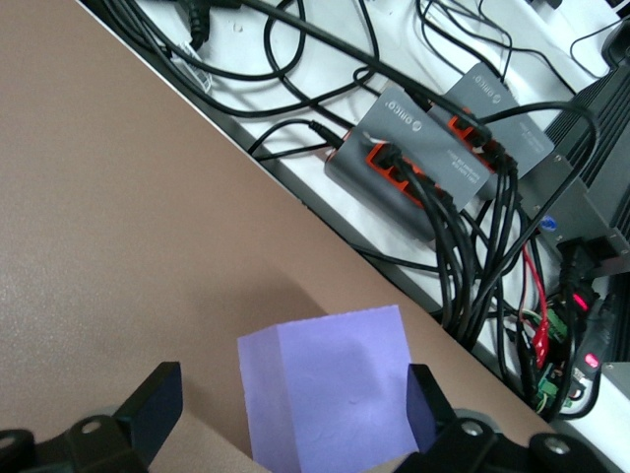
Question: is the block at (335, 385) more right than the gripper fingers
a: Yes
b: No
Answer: a: Yes

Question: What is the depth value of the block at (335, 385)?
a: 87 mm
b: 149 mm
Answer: b: 149 mm

